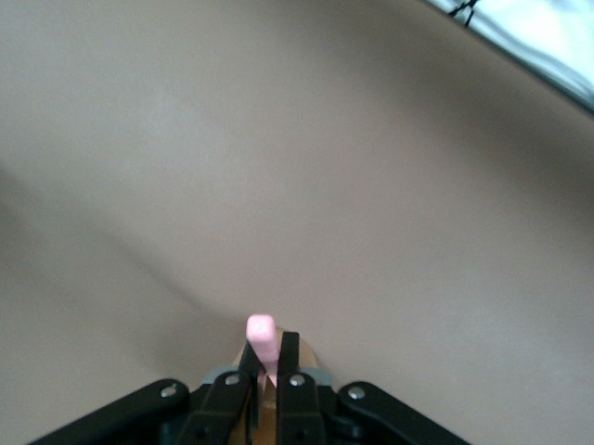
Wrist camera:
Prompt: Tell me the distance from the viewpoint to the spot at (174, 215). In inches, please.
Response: 14.0 in.

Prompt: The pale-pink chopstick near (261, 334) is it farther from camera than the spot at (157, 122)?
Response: No.

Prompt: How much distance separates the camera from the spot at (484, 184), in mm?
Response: 367 mm.

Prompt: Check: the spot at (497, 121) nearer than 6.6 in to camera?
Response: No.

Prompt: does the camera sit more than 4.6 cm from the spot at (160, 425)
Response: Yes.

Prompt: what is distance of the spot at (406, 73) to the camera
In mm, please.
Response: 375 mm.

